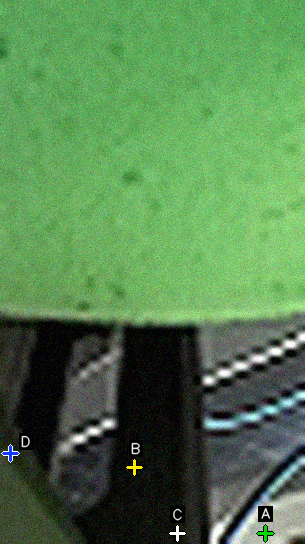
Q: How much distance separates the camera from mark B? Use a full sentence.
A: The camera sees mark B at a depth of 13.1 cm.
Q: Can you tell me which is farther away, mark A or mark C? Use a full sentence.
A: Out of mark A and mark C, the one further from the camera is mark A.
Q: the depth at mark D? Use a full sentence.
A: Mark D has a depth from the camera of 12.2 cm.
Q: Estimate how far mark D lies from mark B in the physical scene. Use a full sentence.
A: The actual distance between mark B and mark D is close to 2.4 cm.
